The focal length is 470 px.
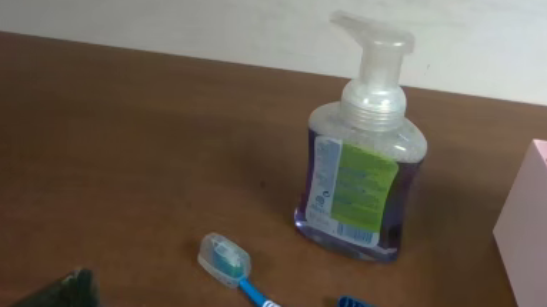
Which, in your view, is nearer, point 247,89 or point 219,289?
point 219,289

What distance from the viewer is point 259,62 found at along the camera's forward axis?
629 mm

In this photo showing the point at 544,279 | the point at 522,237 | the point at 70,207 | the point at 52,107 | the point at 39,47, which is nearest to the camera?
the point at 544,279

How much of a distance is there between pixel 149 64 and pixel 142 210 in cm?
28.3

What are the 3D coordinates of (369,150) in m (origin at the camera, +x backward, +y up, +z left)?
(-0.286, 0.002, -0.060)

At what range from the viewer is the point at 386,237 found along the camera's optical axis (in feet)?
1.072

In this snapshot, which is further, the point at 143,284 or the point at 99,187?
the point at 99,187

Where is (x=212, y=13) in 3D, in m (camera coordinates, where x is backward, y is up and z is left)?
(-0.600, 0.180, 0.077)

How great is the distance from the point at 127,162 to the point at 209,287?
0.162 metres

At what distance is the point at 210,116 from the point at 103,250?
205 mm

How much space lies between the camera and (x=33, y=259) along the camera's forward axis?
0.327 m

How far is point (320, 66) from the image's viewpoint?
61.9cm

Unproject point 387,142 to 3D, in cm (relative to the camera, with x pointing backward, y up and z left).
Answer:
(-28.6, 0.7, -7.2)

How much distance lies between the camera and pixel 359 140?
289 millimetres

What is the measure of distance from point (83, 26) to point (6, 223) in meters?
0.361

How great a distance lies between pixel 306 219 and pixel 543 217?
164mm

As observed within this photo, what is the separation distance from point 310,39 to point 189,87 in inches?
6.66

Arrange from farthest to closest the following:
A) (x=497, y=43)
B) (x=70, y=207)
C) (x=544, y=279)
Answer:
(x=497, y=43)
(x=70, y=207)
(x=544, y=279)

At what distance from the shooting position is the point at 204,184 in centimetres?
40.4

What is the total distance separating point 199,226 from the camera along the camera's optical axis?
14.22 inches

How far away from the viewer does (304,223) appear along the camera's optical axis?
1.156ft

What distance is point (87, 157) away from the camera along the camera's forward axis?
427mm

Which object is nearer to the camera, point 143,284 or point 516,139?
point 143,284
